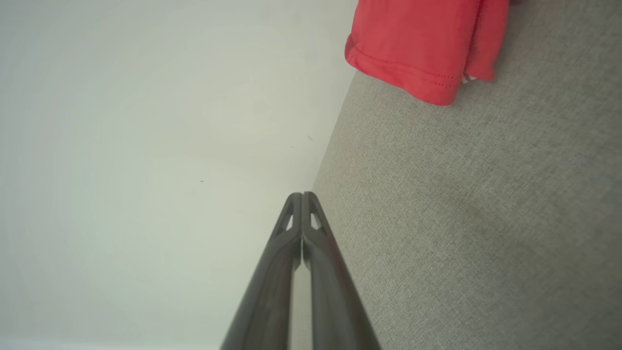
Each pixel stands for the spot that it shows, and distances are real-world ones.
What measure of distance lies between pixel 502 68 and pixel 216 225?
68.4cm

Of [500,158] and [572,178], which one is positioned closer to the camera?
[572,178]

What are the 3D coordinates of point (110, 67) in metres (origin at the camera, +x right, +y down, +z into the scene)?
(-0.416, -0.261, 0.477)

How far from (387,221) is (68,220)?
0.786m

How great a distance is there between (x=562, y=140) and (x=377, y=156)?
0.565ft

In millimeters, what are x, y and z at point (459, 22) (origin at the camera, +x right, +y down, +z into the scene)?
(89, -102, 138)

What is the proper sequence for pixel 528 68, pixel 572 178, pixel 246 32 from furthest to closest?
pixel 246 32
pixel 528 68
pixel 572 178

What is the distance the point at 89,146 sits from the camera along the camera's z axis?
0.548m

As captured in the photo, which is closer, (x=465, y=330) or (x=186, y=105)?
(x=465, y=330)

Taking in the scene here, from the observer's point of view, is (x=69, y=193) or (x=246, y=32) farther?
(x=69, y=193)

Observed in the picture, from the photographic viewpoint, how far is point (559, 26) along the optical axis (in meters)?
0.121

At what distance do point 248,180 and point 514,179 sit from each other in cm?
56.4

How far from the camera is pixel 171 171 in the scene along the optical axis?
0.595 metres

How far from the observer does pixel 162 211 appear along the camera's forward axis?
2.120 feet

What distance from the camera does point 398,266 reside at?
0.682 feet

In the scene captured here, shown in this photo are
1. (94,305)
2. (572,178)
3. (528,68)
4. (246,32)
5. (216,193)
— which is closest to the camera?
(572,178)

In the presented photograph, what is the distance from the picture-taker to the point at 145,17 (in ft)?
1.446

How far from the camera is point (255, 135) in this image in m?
0.567

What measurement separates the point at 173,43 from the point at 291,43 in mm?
237

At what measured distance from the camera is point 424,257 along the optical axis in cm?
18.3

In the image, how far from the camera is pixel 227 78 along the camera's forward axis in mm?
505

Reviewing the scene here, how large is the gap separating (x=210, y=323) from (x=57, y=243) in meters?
0.544

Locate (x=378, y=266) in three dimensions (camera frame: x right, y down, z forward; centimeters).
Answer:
(6.7, 7.2, 23.7)
